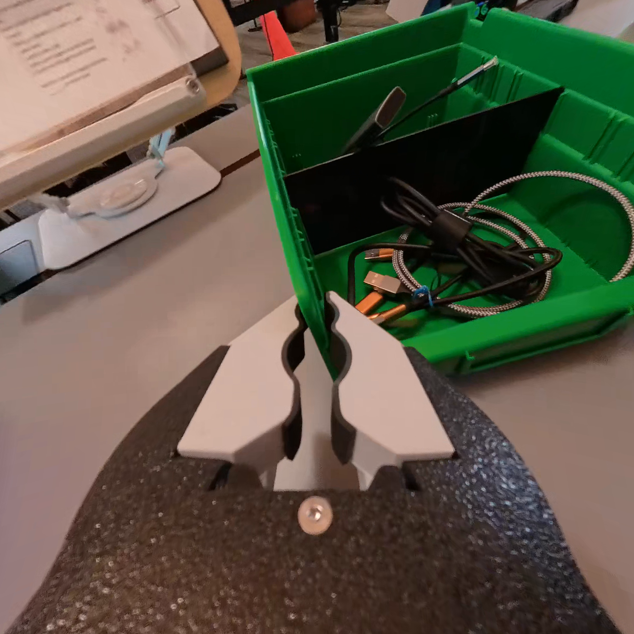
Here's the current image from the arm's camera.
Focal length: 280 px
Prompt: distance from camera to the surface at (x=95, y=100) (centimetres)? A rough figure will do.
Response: 23 centimetres.

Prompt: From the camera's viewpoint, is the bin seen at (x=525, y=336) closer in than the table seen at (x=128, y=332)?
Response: Yes.

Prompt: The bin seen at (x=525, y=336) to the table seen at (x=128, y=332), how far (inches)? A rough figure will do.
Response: 11 inches.

